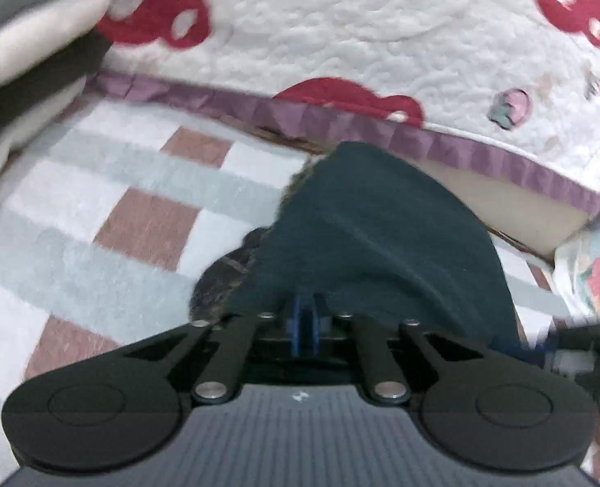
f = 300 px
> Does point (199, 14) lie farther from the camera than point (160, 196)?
yes
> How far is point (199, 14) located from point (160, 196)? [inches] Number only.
9.3
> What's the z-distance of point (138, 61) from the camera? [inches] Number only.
12.0
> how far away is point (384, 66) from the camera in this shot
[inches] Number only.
12.8
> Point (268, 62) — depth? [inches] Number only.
12.9
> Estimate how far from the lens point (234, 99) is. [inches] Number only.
14.0
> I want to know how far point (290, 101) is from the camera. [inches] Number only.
14.1
